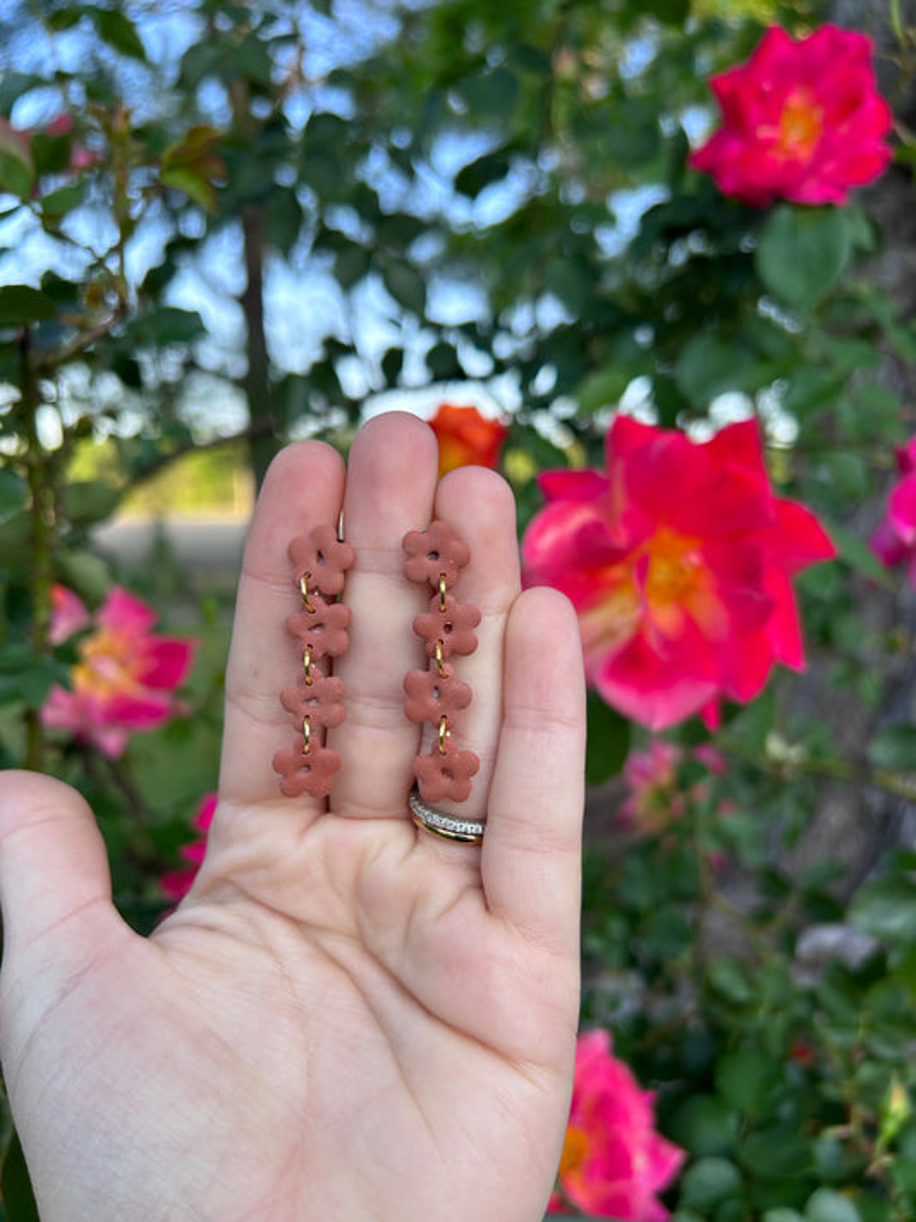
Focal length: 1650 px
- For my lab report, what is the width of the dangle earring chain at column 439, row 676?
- About 1.6 cm
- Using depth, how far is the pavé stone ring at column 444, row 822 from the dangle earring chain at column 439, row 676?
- About 3.0 cm
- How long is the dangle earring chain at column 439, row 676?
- About 5.6 cm
